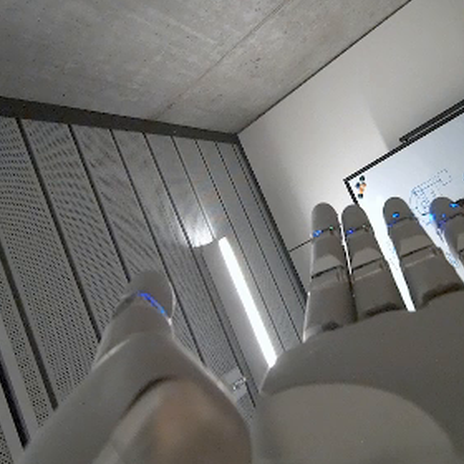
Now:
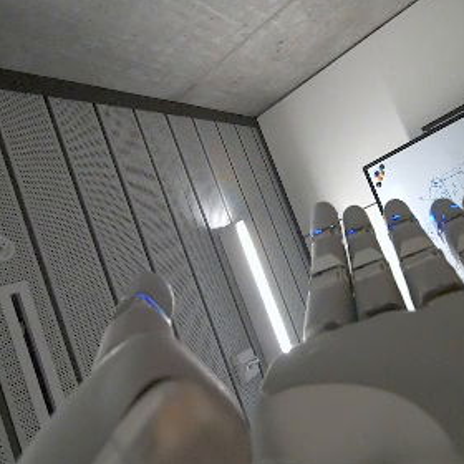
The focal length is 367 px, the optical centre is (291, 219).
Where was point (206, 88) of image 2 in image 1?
[185, 107]
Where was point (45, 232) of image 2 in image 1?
[18, 258]
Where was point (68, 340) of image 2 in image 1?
[44, 369]
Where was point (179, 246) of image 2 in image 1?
[161, 267]
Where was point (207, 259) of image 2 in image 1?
[191, 279]
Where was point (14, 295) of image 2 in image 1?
out of view
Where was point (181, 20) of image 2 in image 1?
[157, 40]
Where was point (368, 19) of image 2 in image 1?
[343, 35]
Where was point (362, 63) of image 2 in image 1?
[339, 78]
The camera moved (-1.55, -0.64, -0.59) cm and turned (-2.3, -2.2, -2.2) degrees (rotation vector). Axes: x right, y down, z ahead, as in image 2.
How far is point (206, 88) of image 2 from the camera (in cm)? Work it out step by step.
Same point in image 1: (185, 107)
Lens distortion: small, but non-square pixels can throw off triangulation
Depth ≈ 206.9 cm
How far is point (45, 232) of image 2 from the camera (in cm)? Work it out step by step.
Same point in image 1: (18, 258)
Lens distortion: small
With the camera's turn undone = (18, 258) rotated by (2.3, 2.2, 2.2) degrees = (39, 232)
Disparity in x = 39 − 45 = -6 px, too small to triangulate
Depth ≈ 123.2 cm
